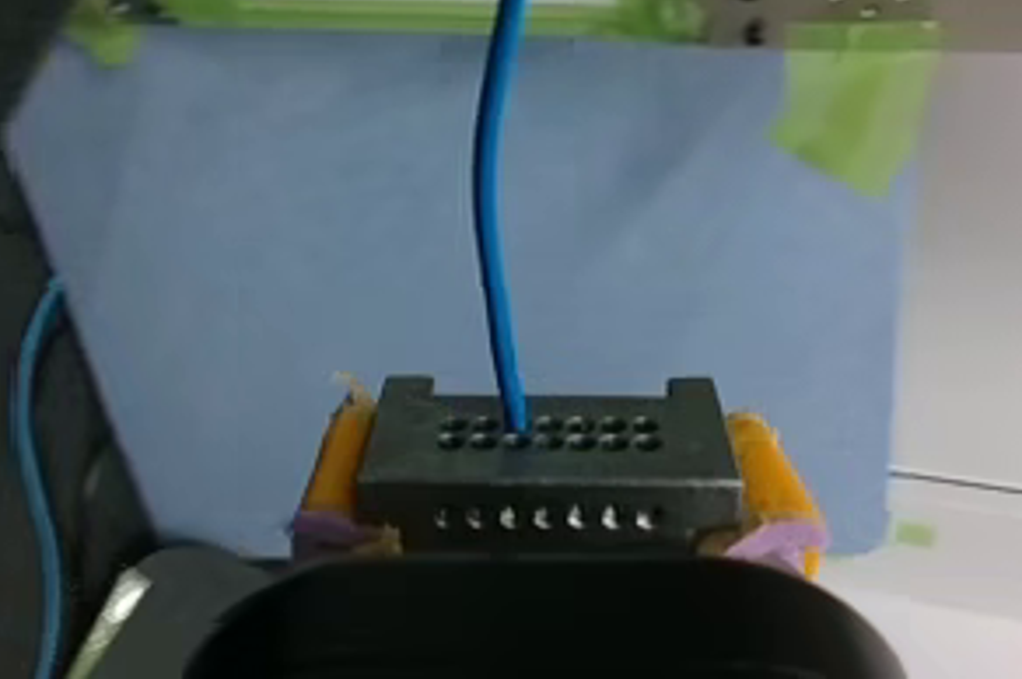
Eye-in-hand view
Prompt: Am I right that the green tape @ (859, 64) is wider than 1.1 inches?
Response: yes

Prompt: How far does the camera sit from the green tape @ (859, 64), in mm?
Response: 534

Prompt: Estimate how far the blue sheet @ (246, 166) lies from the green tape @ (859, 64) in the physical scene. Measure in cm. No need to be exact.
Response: 44

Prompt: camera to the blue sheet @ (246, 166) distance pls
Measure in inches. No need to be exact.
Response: 30

